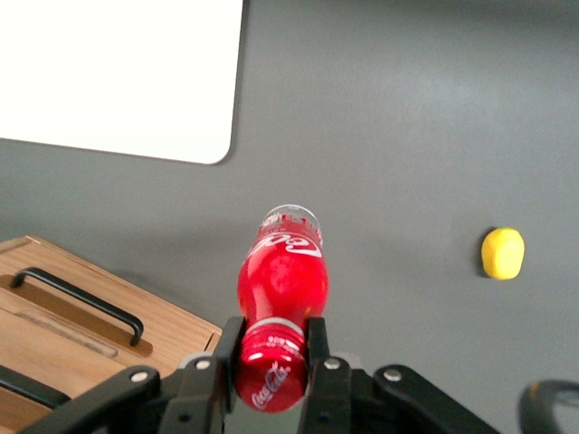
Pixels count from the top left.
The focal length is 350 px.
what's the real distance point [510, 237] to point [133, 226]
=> 58 centimetres
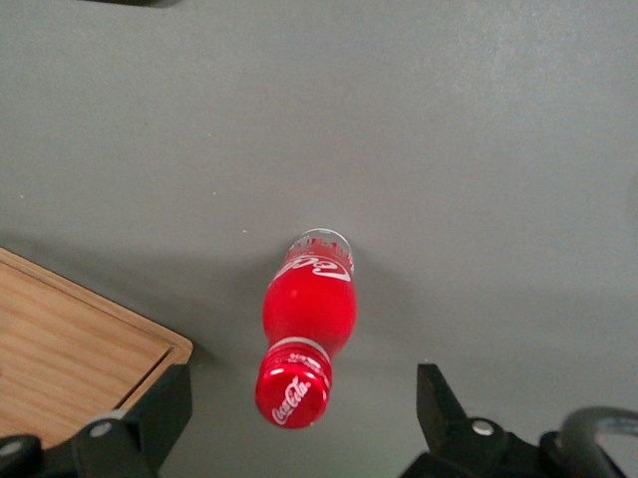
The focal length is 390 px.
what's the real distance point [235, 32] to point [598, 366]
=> 42 centimetres
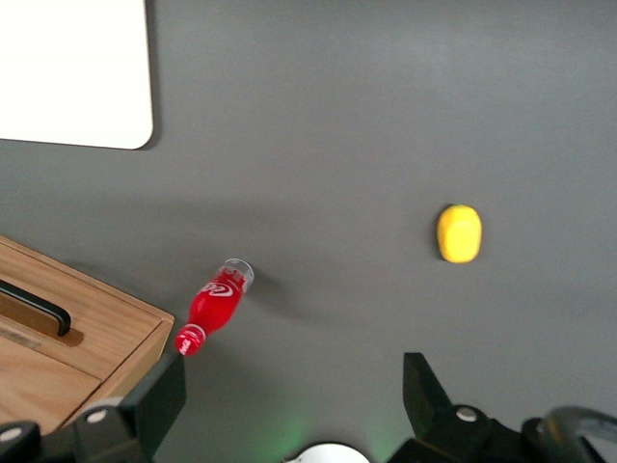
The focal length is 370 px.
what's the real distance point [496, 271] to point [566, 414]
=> 48 centimetres
